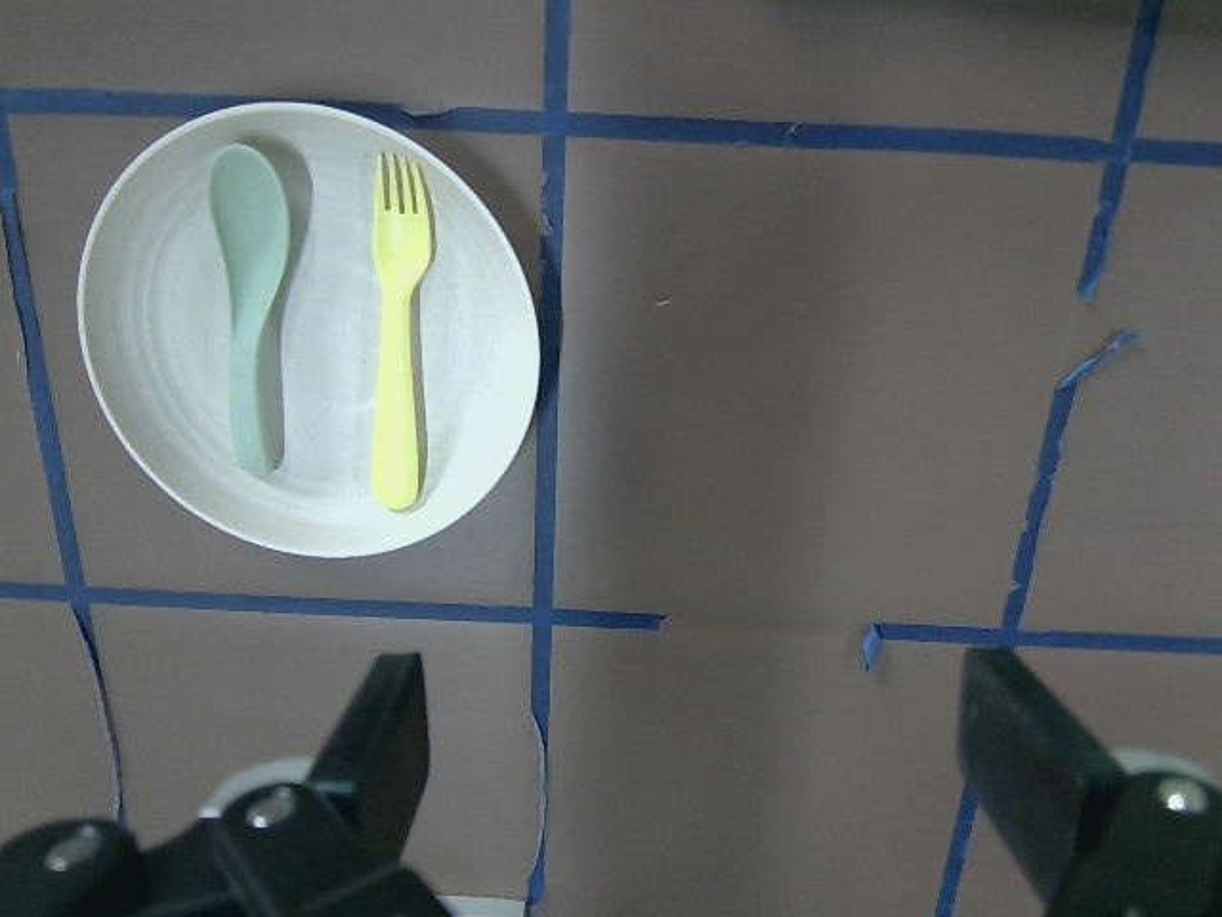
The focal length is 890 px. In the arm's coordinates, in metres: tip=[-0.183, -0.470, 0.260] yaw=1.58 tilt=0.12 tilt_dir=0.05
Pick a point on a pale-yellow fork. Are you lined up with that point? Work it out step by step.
Pale-yellow fork: at (398, 354)
Where the gripper would land: (660, 355)
Gap right in the picture ≈ -0.119 m
Gap up in the picture ≈ 0.005 m
Picture right, in the arm's axes = (cos(yaw), sin(yaw)) = (cos(1.58), sin(1.58)) = (-0.009, 1.000)
Picture up, in the arm's axes = (-sin(yaw), cos(yaw)) = (-1.000, -0.009)
Move = gap right × picture right + gap up × picture up = -0.119 × (-0.009, 1.000) + 0.005 × (-1.000, -0.009) = (-0.004, -0.119) m
Target = tip + move = (-0.183, -0.470) + (-0.004, -0.119) = (-0.187, -0.589) m
Length of the move = √((-0.004)² + (-0.119)²) = 0.119 m
Lined up (within 0.02 m)? 0.119 ≥ 0.02, so no
